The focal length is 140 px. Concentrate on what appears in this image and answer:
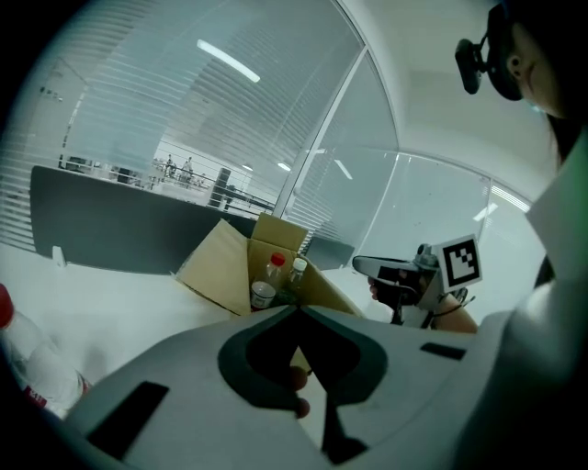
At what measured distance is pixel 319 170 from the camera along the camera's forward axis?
64.8cm

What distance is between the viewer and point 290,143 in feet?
1.663

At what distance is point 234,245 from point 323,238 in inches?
27.26

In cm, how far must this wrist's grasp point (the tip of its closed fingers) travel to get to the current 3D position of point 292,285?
24.9

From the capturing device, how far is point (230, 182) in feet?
1.424

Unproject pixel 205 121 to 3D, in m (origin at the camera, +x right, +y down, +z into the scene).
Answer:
(-0.271, -0.341, 0.299)

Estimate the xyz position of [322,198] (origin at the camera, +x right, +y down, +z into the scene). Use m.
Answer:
(0.150, -0.207, 0.755)

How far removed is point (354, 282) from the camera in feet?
3.665

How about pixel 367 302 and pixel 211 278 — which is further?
pixel 367 302

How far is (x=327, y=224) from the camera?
2.919 ft

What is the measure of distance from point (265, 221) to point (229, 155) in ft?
0.841

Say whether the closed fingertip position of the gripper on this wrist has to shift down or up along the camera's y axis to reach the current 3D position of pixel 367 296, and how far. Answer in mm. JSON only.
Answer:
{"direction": "down", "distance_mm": 408}

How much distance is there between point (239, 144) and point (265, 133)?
0.109 meters

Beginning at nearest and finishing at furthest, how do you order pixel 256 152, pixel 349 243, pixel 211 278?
pixel 211 278 → pixel 256 152 → pixel 349 243

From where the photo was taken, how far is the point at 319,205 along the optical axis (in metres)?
0.758

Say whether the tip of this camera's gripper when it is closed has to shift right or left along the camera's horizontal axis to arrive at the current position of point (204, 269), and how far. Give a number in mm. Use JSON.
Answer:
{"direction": "left", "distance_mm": 121}

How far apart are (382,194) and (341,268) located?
1.015 metres

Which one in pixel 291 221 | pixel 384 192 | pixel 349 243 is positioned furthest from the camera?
pixel 384 192

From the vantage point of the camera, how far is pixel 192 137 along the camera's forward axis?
11.80 inches

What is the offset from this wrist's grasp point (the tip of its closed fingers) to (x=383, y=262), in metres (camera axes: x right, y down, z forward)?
(0.120, -0.013, 0.071)

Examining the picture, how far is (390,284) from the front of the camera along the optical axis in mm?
173

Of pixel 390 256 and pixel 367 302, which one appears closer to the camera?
pixel 367 302

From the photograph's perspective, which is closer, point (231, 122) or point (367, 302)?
point (231, 122)

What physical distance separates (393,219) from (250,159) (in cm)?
157.3

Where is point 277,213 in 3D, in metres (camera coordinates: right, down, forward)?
(-0.085, -0.099, 0.606)

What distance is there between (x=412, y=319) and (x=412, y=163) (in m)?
1.944

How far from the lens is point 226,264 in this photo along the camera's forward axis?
0.659ft
